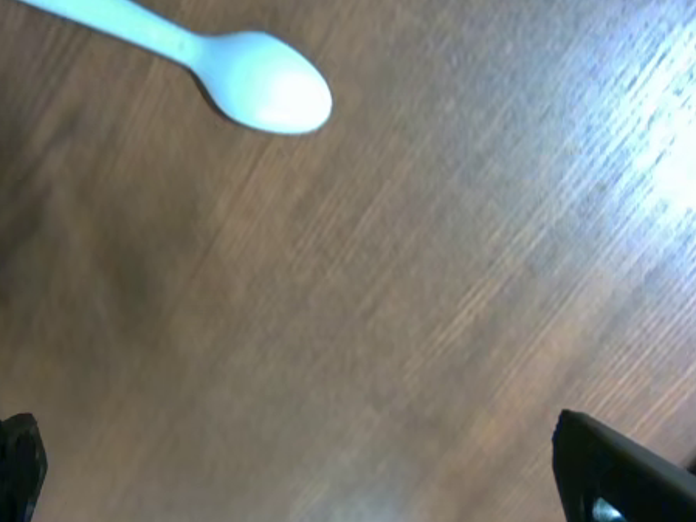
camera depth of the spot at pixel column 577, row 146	20.4 centimetres
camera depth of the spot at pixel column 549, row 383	23.3 centimetres
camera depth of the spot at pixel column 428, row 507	25.3 centimetres
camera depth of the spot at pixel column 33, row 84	19.4 centimetres
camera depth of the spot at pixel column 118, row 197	20.8 centimetres
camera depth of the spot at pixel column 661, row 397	23.5 centimetres
